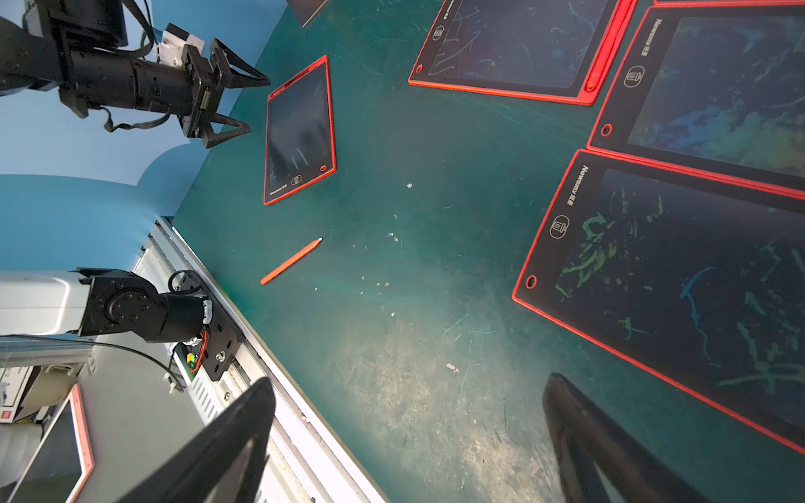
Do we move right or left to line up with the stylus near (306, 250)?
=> The stylus near (306, 250)? left.
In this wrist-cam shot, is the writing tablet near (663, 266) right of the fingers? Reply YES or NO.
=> YES
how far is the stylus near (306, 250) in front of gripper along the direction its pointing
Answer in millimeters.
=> Looks like 281 mm.
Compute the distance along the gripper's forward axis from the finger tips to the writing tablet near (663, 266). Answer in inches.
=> Roughly 4.9 in ahead of the tips.
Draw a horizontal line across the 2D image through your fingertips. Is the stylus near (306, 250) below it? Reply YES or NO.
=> NO.
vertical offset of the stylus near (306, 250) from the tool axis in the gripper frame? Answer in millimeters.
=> The up/down move of the end effector in its own frame that lines it up with the stylus near (306, 250) is 102 mm down.
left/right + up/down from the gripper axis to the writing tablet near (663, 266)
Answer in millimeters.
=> It's 195 mm to the right and 28 mm down in the gripper's frame.
